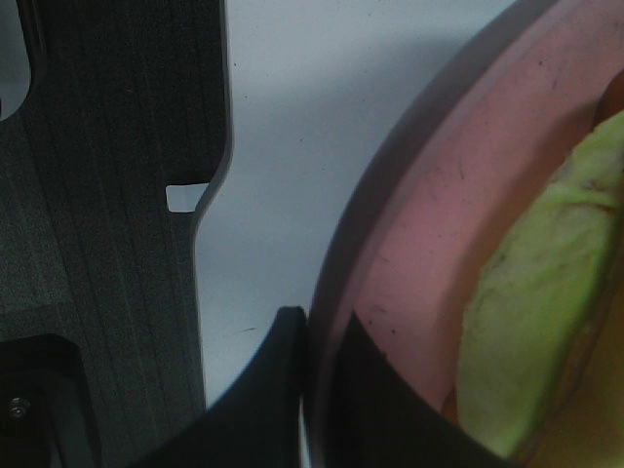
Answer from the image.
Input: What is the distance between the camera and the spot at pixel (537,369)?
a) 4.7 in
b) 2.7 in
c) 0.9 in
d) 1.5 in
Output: a
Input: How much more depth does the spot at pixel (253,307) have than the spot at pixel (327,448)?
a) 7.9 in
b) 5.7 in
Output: a
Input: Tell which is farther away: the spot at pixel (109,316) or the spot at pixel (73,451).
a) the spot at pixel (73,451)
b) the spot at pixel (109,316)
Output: b
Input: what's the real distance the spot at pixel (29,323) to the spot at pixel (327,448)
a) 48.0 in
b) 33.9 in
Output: a
